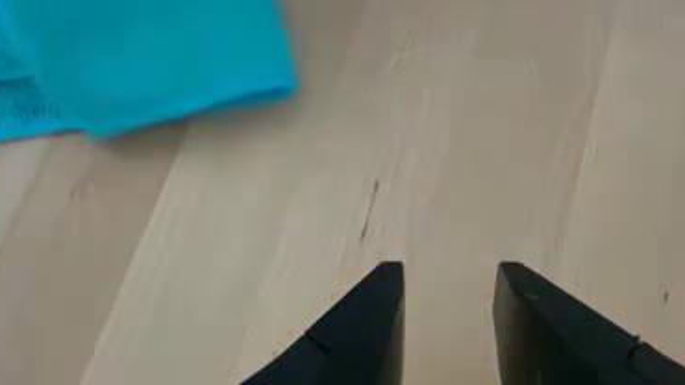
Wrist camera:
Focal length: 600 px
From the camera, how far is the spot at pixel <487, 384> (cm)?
roughly 18.7cm

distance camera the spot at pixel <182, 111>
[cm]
roughly 21.4cm

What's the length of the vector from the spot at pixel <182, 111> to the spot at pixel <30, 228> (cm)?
roughly 6.9cm

